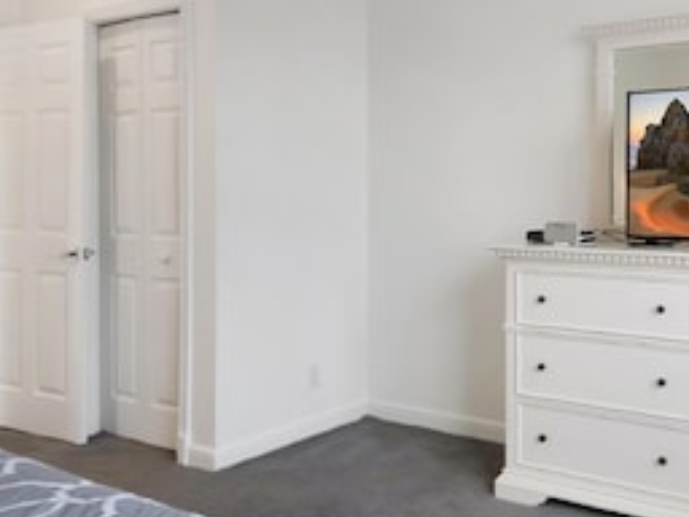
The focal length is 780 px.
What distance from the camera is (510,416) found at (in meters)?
3.13

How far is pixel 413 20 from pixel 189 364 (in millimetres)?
1942

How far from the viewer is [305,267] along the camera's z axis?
3.95 metres

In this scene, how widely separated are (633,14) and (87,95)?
264 centimetres

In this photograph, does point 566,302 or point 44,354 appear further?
point 44,354

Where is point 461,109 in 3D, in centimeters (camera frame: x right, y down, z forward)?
(58, -73, 376)

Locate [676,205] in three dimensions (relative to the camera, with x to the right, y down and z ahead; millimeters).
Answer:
(1298, -197, 2879)

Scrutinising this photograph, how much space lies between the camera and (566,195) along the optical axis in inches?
134

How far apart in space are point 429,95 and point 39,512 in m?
2.86

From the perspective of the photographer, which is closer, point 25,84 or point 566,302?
point 566,302

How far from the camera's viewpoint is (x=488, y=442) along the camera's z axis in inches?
149

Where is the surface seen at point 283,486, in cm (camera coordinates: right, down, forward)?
(-21, 90, 345)

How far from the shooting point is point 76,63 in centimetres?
411

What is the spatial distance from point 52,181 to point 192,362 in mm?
1236

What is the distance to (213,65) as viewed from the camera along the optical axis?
11.6 ft

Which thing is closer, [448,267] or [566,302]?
[566,302]

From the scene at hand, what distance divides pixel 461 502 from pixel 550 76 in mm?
1835

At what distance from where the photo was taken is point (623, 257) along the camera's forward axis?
8.93 feet

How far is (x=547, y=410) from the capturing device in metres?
3.01

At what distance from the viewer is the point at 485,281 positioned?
3.76 meters

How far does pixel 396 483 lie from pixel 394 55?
2066mm
